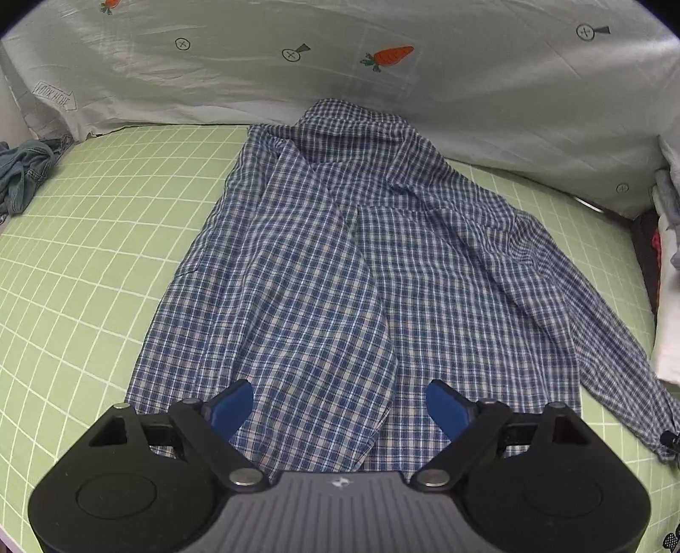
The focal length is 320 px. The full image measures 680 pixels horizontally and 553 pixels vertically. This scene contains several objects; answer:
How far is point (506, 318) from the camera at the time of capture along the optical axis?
28.3 cm

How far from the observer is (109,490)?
0.042 metres

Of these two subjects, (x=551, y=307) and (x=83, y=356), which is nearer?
(x=83, y=356)

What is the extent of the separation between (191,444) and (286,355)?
16.1 centimetres

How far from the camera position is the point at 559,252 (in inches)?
12.93

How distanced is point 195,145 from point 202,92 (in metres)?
0.098

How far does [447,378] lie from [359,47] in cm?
39.8

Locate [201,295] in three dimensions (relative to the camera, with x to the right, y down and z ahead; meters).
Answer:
(-0.123, -0.007, 0.251)

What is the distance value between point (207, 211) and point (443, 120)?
1.121ft

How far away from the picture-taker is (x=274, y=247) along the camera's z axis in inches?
10.64

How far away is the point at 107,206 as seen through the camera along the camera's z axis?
31.7 centimetres

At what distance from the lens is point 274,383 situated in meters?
0.214

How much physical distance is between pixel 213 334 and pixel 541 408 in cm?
29.2

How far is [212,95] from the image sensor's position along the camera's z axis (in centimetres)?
38.9

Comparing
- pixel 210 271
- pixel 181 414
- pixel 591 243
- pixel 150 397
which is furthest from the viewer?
pixel 591 243

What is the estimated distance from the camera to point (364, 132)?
36.3 centimetres

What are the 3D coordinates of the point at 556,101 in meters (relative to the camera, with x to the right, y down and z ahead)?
(0.283, -0.269, 0.287)

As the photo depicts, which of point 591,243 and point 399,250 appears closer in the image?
point 399,250

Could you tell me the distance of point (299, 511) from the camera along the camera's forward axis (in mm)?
49

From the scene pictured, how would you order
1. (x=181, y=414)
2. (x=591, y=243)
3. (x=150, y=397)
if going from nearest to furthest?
1. (x=181, y=414)
2. (x=150, y=397)
3. (x=591, y=243)

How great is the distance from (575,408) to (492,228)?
218 mm

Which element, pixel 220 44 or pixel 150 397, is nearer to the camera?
pixel 150 397

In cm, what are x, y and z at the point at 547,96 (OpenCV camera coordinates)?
(26.9, -27.4, 28.7)
